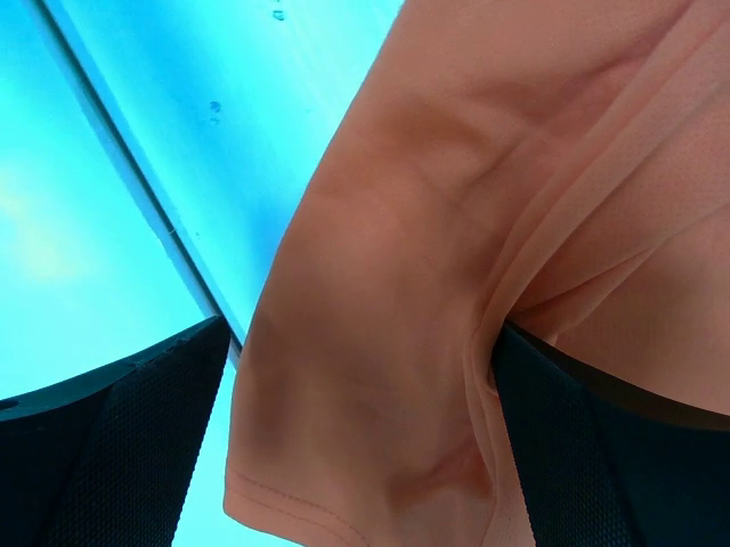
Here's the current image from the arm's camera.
Query: camera to the spot at pixel (195, 84) distance pls
Result: The camera sees the spot at pixel (195, 84) at a depth of 0.157 m.
Query: Is the camera closer to the spot at pixel (535, 419) than to the spot at pixel (293, 359)? (yes/no)
Result: Yes.
Query: I'm checking: the spot at pixel (165, 495) further than 0.06 m from the camera? (yes/no)
Result: Yes.
Query: Please report how much more distance separates the camera from the spot at pixel (7, 292) than from the spot at pixel (168, 123).
Result: The extra depth of the spot at pixel (7, 292) over the spot at pixel (168, 123) is 0.051 m.
Query: Could you work out the distance between the spot at pixel (165, 495) and the spot at pixel (7, 292)?
Result: Between the spot at pixel (165, 495) and the spot at pixel (7, 292), the distance is 0.177 m.
Query: Let me know the depth of the spot at pixel (381, 285).
Result: The camera is separated from the spot at pixel (381, 285) by 0.144 m.
